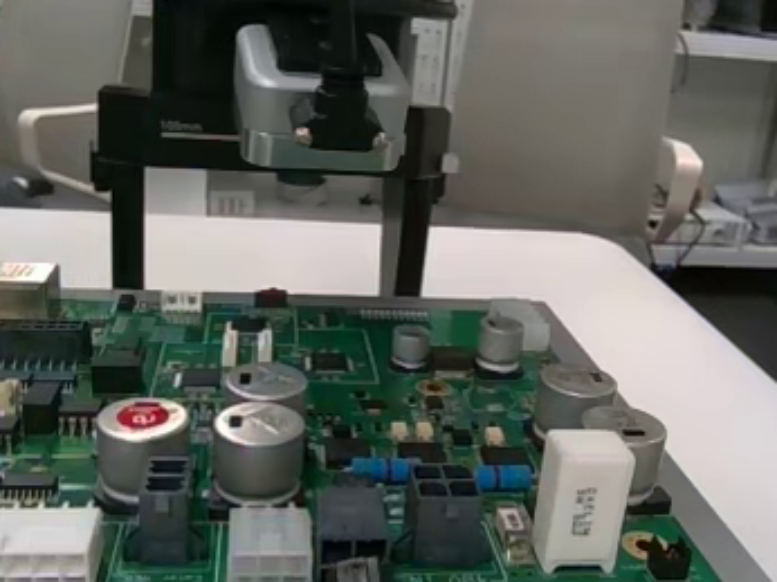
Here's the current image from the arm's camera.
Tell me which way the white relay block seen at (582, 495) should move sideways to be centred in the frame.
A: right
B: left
B: left
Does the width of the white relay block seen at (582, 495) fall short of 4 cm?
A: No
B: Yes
B: Yes
